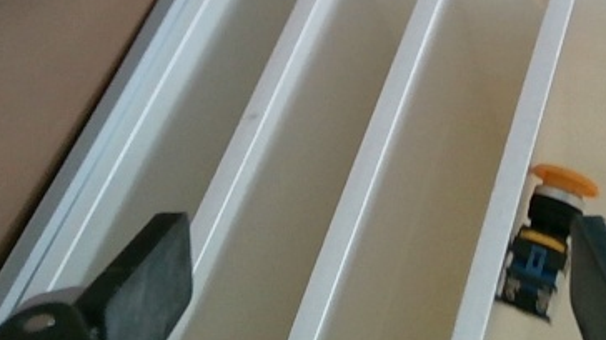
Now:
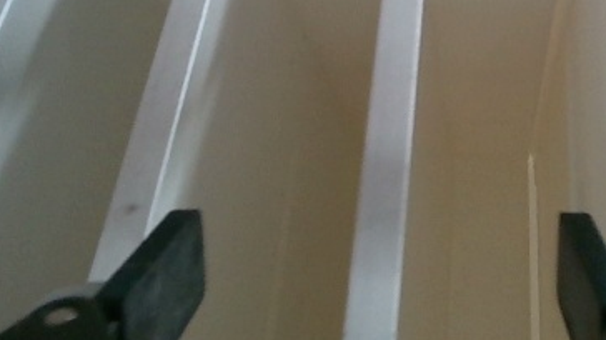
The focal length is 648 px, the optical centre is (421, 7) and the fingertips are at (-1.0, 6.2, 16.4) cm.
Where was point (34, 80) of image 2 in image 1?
[218, 38]
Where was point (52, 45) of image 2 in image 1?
[230, 18]
